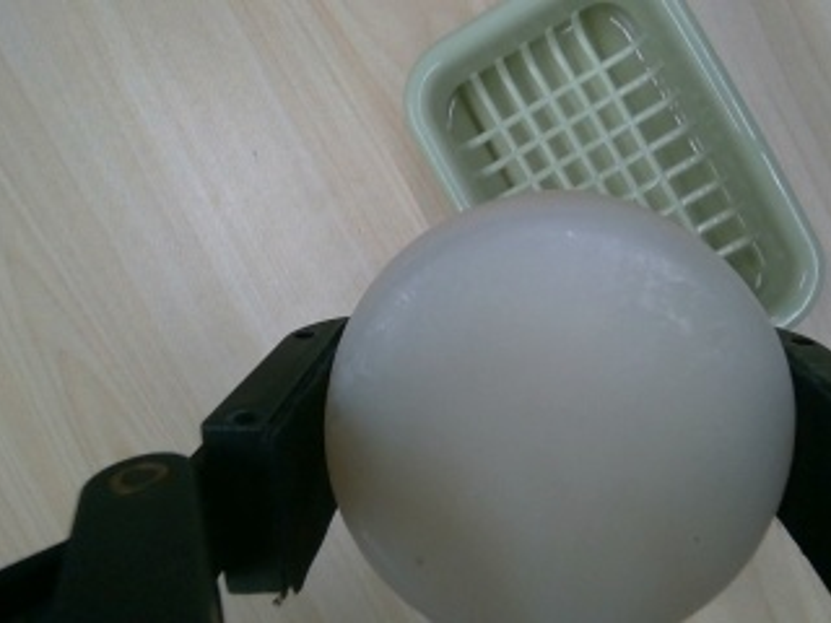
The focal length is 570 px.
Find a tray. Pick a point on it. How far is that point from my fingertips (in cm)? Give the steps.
Where the fingertips would meet: at (531, 344), depth ≈ 11.2 cm
Tray: at (614, 118), depth ≈ 18.0 cm
Forward = object depth - fingertip depth = 18.0 - 11.2 = 6.8 cm
Right of the fingertips ≈ 3.2 cm
Down from the fingertips ≈ -6.8 cm
Distance = sqrt(forward^2 + right^2 + down^2) = sqrt(6.8^2 + 3.2^2 + (-6.8)^2) = 10.1 cm
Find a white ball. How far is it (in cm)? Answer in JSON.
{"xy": [559, 411], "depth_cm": 7.2}
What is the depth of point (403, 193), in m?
0.20
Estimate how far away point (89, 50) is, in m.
0.20
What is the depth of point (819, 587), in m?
0.19
